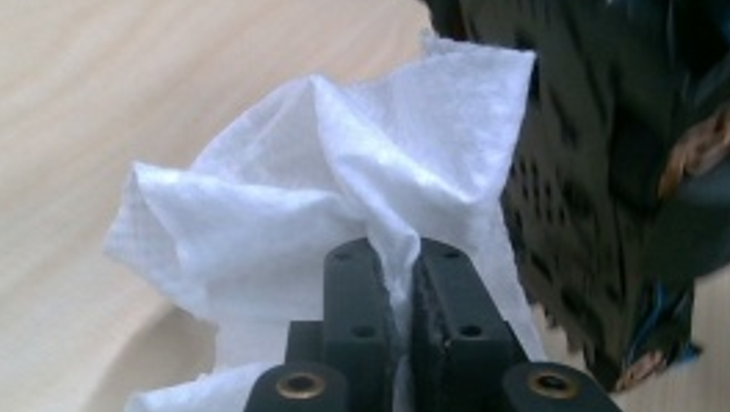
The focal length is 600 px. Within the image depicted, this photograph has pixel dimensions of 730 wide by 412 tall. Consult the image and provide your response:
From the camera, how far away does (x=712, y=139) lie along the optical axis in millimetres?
100

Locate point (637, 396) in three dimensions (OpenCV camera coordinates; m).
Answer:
(0.121, 0.085, 0.267)

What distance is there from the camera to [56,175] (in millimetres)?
213

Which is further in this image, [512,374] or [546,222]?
[546,222]

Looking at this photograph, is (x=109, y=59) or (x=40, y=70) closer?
(x=40, y=70)

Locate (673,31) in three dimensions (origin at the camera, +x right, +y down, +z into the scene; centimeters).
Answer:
(4.6, -2.6, 9.5)

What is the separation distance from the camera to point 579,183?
0.13 metres

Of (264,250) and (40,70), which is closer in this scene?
(264,250)

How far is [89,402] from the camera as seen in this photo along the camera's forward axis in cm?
16.7

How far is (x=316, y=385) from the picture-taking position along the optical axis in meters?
0.06

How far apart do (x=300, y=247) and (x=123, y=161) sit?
0.15 m

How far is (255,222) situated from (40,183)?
0.14 m

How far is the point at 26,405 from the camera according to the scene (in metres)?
0.16

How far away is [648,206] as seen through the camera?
10.9cm

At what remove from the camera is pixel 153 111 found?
25.4 cm

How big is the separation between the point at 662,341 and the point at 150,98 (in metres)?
0.21

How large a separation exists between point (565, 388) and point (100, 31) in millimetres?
272
